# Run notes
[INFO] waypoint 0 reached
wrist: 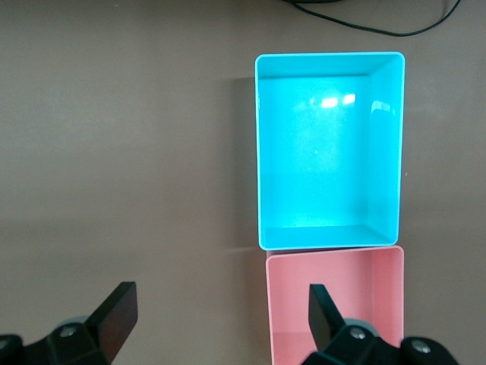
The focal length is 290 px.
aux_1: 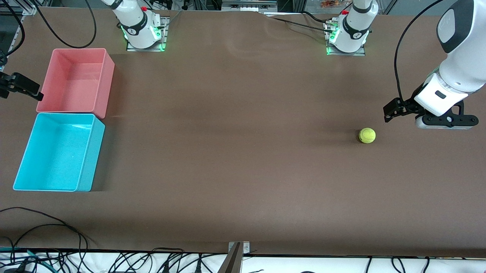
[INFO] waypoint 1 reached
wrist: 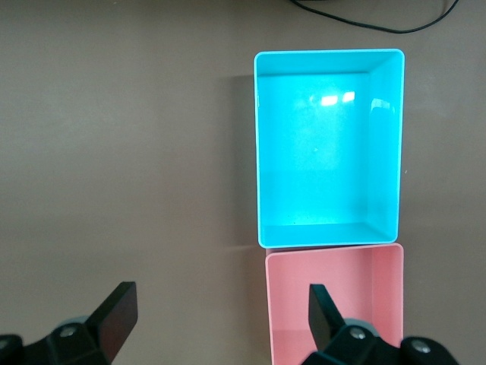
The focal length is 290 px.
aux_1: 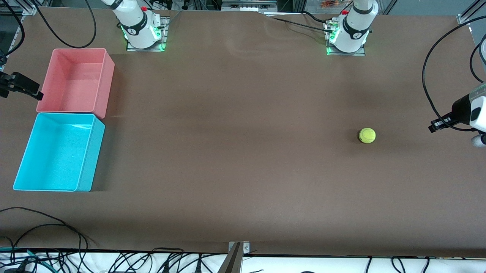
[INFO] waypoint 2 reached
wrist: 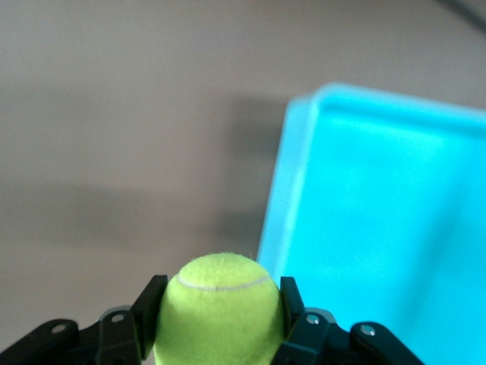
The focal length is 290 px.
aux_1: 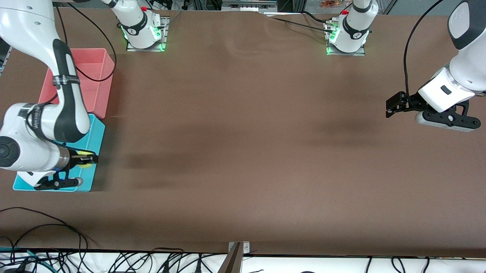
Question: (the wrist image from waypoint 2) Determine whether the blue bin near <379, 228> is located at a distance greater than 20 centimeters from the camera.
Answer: yes

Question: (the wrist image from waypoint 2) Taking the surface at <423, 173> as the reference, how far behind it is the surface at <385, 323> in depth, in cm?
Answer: 5.1

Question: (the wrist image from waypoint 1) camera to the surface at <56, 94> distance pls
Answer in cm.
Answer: 55.9

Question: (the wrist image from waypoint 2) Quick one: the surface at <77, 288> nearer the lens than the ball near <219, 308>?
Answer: no

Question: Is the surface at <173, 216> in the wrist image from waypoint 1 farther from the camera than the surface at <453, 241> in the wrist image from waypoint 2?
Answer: yes

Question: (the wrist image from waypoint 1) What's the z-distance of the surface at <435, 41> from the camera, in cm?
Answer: 56.1

